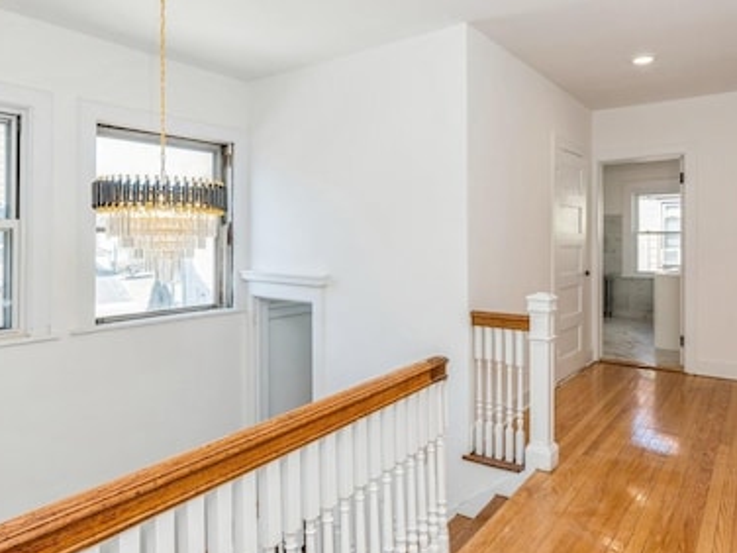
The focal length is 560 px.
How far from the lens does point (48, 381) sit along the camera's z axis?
3375 millimetres

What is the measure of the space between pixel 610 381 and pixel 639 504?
93.5 inches

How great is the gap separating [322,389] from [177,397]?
1.04 m

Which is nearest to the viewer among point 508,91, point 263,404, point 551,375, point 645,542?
point 645,542

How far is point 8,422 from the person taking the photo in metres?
3.18

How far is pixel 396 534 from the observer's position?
1.92 m

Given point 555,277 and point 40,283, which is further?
point 555,277

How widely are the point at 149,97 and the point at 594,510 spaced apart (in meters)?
3.70

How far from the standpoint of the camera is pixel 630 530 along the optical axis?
7.90ft

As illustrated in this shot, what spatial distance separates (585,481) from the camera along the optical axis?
2.91m

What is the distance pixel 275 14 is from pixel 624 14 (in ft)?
6.50

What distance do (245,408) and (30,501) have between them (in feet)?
5.31

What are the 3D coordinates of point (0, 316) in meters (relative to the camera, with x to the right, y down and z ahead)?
(-2.13, 0.24, 3.30)

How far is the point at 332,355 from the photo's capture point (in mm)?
4107

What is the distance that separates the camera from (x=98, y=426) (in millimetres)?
3592

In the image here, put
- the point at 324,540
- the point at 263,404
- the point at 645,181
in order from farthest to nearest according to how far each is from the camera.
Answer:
the point at 645,181 → the point at 263,404 → the point at 324,540

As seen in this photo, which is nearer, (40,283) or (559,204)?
(40,283)

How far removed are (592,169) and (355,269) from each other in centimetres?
294

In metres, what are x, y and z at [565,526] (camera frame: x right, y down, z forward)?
(0.88, 1.12, 2.47)

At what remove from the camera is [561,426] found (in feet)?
12.3

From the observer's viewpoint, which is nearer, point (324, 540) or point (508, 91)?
point (324, 540)

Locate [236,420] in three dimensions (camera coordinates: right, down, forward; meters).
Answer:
(-1.05, 1.15, 4.48)

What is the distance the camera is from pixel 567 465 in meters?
3.10
